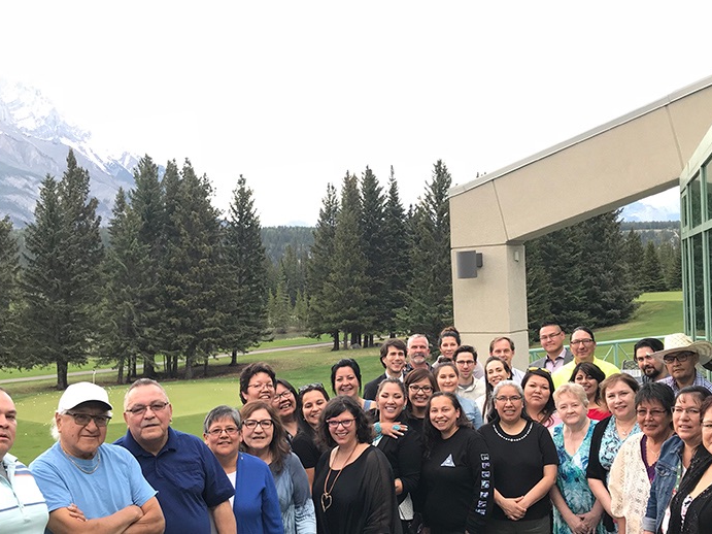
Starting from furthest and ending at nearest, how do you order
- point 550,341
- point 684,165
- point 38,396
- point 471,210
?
point 38,396, point 471,210, point 684,165, point 550,341

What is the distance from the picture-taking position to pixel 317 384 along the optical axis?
5.72 meters

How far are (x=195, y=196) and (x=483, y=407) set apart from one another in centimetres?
4205

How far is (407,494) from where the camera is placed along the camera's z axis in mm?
5111

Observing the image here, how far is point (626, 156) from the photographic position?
11370 mm

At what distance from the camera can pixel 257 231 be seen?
182 feet

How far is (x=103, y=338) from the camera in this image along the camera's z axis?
4278cm

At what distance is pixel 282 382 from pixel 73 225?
54.8 meters

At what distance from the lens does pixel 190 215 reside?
152 feet

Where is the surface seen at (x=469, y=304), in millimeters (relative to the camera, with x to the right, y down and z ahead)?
(1844, 612, 12829)

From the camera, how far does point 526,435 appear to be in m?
5.23

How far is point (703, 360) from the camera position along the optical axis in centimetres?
596

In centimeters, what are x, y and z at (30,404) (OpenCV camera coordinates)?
(-1319, 557, 3186)

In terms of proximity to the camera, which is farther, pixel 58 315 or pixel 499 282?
pixel 58 315

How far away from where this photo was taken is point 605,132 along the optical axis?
11540 mm

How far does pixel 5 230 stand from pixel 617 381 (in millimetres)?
40934

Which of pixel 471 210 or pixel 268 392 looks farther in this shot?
pixel 471 210

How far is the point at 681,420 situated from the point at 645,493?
768 millimetres

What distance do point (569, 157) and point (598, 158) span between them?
17.3 inches

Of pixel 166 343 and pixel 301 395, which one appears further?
pixel 166 343

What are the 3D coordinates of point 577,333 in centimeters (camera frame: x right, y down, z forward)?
(201, 60, 715)

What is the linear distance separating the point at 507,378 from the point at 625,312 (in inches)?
1773

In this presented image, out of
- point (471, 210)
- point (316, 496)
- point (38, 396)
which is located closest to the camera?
point (316, 496)
